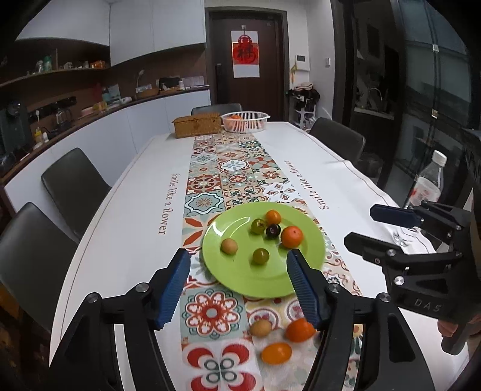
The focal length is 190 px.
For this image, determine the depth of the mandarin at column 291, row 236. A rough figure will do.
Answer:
About 30 centimeters from the camera.
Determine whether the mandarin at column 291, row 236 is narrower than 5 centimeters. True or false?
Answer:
True.
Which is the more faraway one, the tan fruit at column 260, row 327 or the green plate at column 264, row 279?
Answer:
That's the green plate.
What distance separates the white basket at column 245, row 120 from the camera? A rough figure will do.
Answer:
The depth is 85 centimeters.
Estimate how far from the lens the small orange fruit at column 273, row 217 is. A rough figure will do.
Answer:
Around 35 centimeters.
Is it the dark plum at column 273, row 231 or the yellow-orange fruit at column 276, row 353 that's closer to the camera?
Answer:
It looks like the yellow-orange fruit is nearer.
